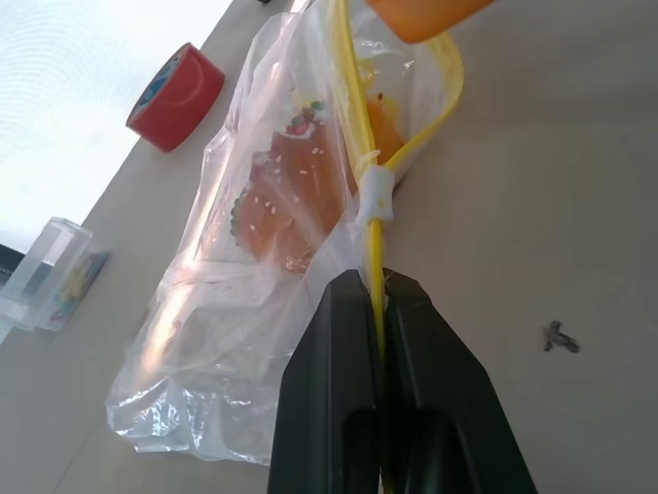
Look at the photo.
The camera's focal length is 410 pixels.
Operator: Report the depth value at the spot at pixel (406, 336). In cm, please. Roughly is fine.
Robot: 7 centimetres.
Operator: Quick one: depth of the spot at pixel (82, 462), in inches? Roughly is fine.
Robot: 9 inches.
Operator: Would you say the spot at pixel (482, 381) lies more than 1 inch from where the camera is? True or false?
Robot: True.
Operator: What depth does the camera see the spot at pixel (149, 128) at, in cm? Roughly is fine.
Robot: 43 centimetres.
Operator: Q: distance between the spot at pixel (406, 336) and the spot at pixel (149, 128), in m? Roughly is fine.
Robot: 0.44 metres.
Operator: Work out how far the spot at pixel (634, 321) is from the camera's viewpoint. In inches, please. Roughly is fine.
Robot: 4 inches.
